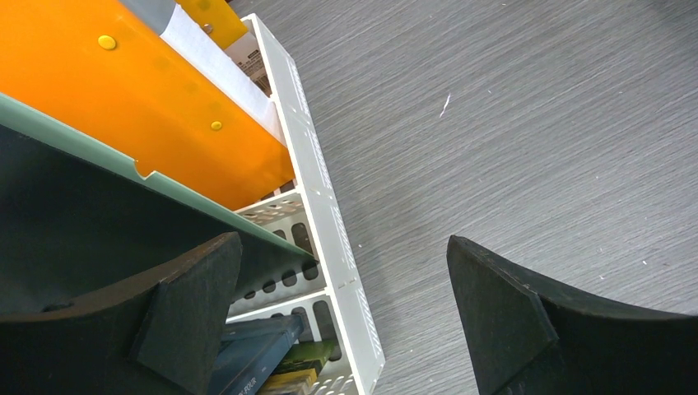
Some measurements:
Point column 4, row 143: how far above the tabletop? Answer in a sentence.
Point column 4, row 143 is 10.2 inches above the tabletop.
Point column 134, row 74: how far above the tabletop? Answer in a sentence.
Point column 134, row 74 is 7.3 inches above the tabletop.
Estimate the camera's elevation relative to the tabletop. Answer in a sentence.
The lens's height over the tabletop is 13.6 inches.
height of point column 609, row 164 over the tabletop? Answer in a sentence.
Measured up from the tabletop, point column 609, row 164 is at 0.0 inches.
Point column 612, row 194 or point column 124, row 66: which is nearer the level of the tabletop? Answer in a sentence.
Of point column 612, row 194 and point column 124, row 66, point column 612, row 194 is lower.
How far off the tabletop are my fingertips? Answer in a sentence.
The tool tip's height over the tabletop is 7.9 inches.
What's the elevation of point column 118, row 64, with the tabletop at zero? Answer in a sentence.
Point column 118, row 64 is 7.6 inches above the tabletop.
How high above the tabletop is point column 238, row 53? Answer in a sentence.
Measured up from the tabletop, point column 238, row 53 is at 3.5 inches.
